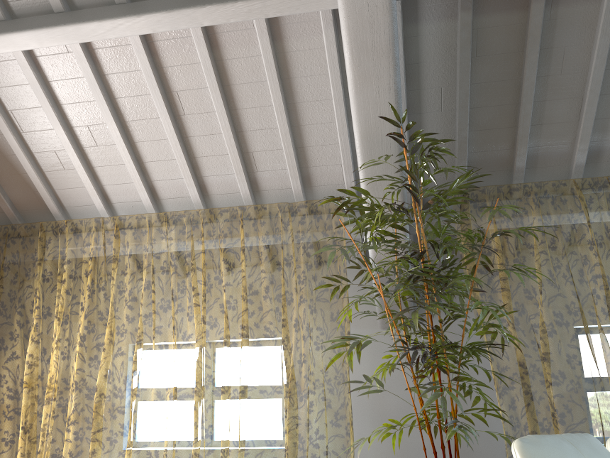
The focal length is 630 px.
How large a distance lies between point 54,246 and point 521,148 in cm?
1221

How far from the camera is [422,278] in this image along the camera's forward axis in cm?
347

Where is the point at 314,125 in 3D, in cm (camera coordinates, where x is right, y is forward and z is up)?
(7, 468, 77)

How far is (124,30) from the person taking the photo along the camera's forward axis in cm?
390

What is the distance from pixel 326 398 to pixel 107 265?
6.04 meters

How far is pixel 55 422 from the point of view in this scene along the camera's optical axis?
527 inches

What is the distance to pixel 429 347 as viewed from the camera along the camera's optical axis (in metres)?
3.27

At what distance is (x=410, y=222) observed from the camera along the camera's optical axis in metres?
3.63

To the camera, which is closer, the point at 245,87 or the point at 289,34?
the point at 289,34

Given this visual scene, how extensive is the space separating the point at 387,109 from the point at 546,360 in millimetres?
11869

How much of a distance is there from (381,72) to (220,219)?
9714 millimetres

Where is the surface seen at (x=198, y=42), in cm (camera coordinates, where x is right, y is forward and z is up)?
(-70, 415, 124)

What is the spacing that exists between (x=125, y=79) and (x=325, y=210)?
295 inches

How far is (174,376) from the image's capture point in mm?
18660

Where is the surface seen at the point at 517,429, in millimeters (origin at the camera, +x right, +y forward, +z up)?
(3205, 9592, -3021)

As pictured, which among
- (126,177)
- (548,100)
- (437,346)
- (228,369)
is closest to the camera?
(437,346)

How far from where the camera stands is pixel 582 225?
10.2 meters

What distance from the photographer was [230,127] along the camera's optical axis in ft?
15.3

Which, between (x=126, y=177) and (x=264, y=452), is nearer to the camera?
(x=126, y=177)

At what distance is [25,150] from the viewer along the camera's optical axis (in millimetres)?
4953

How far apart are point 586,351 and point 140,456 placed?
863 cm

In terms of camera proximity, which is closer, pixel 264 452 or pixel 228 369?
pixel 264 452

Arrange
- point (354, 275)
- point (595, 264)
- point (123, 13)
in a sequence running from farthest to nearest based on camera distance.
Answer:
point (595, 264) > point (354, 275) > point (123, 13)
